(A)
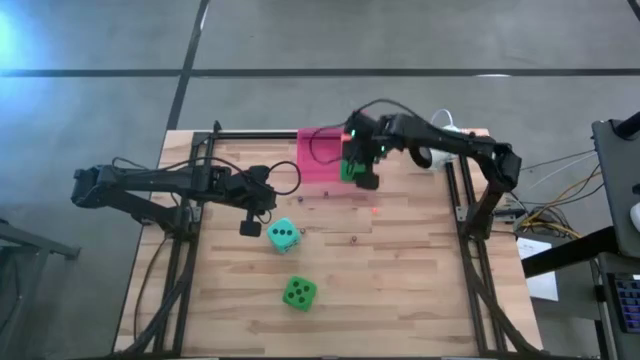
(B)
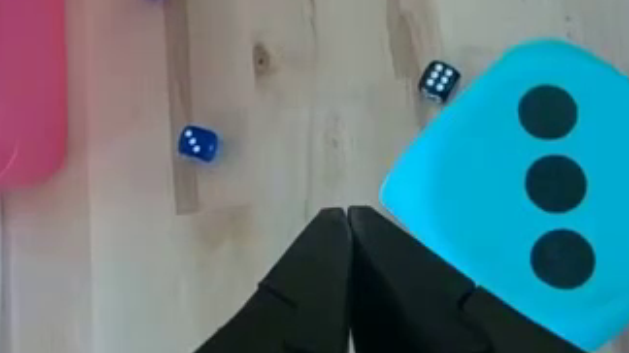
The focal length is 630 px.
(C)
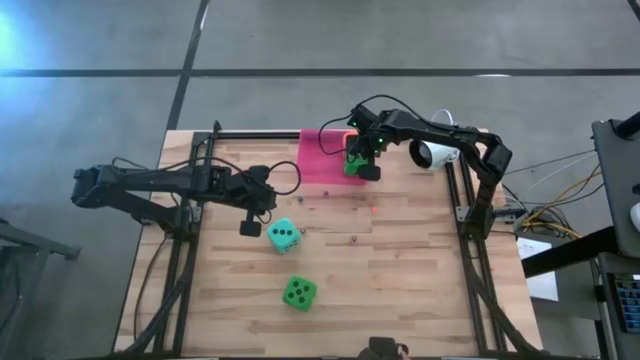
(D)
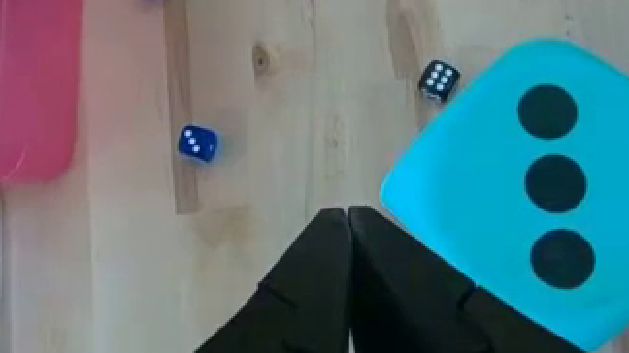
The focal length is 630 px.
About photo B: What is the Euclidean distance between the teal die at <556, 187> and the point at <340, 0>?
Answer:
About 5.7 inches, straight-line.
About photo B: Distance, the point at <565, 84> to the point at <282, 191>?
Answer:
Around 5.3 inches, point to point.
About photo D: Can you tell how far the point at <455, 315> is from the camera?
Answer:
Roughly 2.8 inches from the viewpoint.
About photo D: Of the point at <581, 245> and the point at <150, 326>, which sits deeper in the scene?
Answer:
The farther one is the point at <150, 326>.
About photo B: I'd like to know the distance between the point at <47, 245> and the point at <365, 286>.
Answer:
My estimate is 10.0 inches.
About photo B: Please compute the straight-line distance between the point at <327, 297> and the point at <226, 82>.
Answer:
About 9.2 inches apart.
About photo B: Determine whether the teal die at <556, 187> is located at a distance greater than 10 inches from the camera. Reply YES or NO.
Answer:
NO.
